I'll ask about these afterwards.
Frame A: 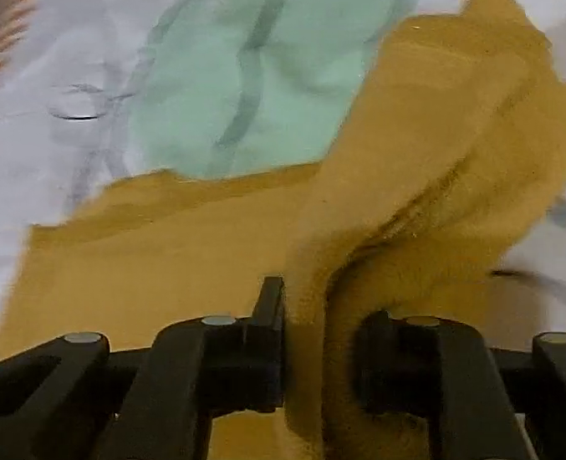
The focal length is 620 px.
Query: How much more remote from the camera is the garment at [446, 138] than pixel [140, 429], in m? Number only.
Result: 0.060
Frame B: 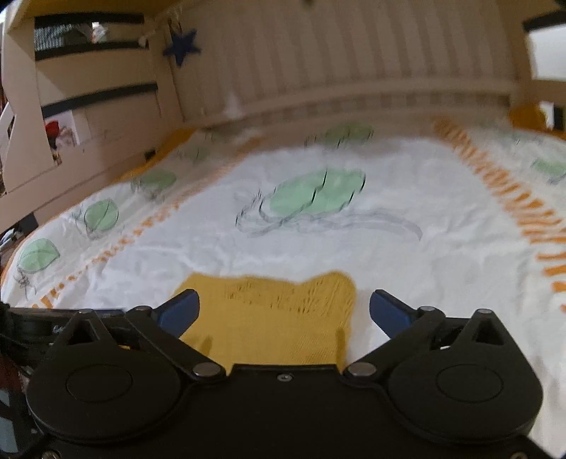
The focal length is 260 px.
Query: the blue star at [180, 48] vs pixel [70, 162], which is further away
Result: blue star at [180, 48]
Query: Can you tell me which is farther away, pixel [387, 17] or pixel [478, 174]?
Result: pixel [387, 17]
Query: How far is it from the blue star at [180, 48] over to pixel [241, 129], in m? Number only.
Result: 0.625
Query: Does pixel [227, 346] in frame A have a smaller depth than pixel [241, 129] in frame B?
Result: yes
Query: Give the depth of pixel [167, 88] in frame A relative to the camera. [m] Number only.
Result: 0.394
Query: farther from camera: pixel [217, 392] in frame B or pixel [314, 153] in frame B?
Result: pixel [314, 153] in frame B
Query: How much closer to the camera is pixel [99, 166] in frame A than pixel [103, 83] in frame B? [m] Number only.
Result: 0.445
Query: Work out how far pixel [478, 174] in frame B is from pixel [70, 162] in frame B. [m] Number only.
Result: 1.327
